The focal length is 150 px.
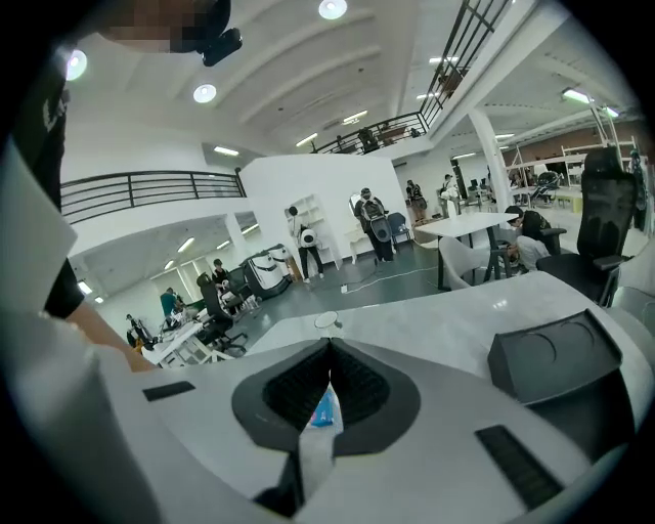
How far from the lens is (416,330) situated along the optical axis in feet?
1.286

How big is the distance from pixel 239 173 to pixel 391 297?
5.202 meters

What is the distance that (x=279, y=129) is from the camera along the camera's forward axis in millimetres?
5438

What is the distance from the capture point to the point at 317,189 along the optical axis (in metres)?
3.599

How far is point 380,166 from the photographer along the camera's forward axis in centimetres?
311.7

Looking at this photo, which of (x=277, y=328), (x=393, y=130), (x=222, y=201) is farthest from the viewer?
(x=393, y=130)

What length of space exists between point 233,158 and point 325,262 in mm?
6438

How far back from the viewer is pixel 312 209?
3.755 m

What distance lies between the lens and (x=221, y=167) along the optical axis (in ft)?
16.314

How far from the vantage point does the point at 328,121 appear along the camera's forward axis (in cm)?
581.1

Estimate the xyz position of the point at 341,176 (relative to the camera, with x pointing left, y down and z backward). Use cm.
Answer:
(-25.9, -207.1, -338.2)

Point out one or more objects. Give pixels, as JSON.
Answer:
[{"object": "dark box", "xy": [558, 359]}]

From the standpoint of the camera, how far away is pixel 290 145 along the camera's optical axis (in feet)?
22.910

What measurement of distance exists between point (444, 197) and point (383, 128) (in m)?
4.850

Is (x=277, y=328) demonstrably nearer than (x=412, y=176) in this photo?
Yes

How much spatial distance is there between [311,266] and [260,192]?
8.514 ft

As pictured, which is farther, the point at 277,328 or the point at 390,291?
the point at 390,291

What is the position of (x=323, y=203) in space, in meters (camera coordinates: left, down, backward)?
(0.161, -1.501, -3.680)
